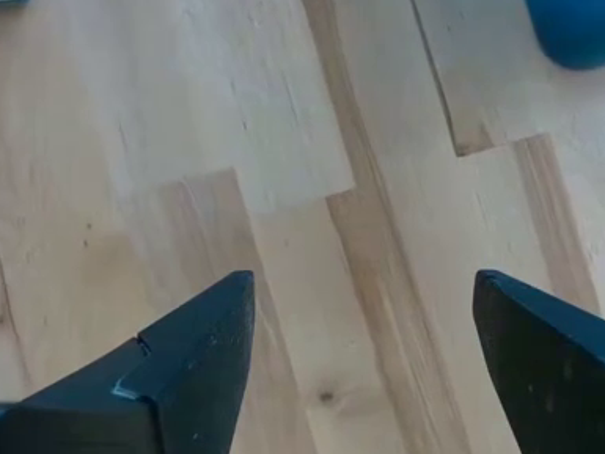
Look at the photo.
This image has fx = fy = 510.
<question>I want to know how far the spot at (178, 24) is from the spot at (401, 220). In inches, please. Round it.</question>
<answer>The distance is about 4 inches.</answer>
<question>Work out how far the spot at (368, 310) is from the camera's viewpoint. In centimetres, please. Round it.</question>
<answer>I'd estimate 20 centimetres.</answer>
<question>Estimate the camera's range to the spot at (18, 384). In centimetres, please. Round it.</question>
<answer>Depth: 18 centimetres.</answer>
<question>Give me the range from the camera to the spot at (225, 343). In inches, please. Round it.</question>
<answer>3 inches or so.</answer>
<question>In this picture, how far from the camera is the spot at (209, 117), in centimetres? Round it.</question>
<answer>About 19 centimetres.</answer>
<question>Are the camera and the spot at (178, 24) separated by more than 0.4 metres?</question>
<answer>No.</answer>
